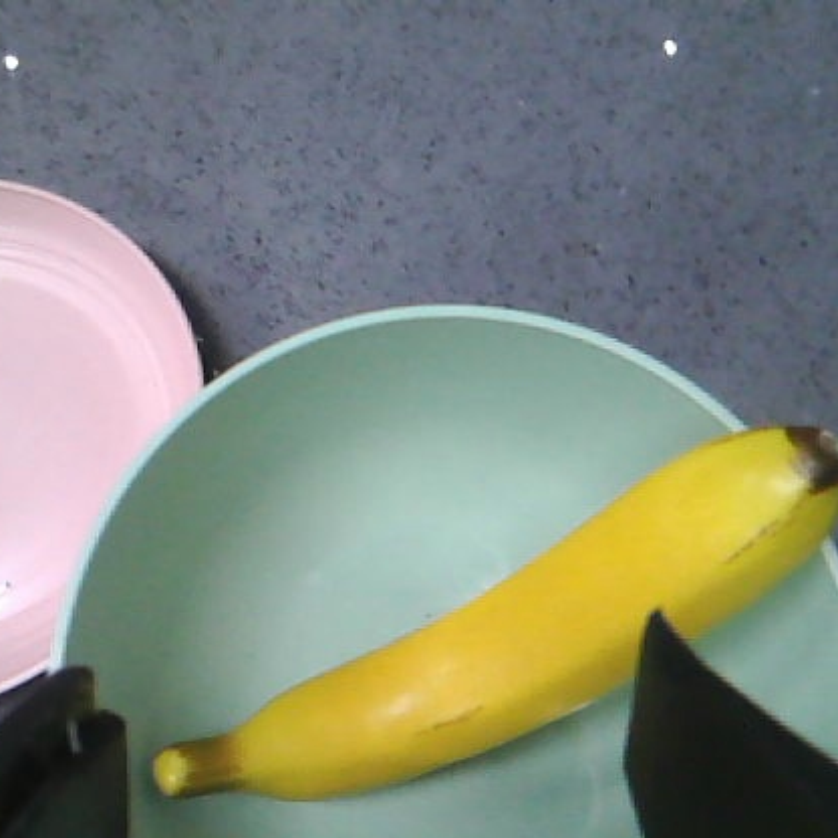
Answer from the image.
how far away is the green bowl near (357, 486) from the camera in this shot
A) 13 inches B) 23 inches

A)

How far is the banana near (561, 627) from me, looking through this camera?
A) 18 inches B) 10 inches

B)

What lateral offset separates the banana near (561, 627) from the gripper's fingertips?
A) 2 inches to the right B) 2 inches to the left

A)

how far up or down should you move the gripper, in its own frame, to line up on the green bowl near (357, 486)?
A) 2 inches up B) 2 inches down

B)

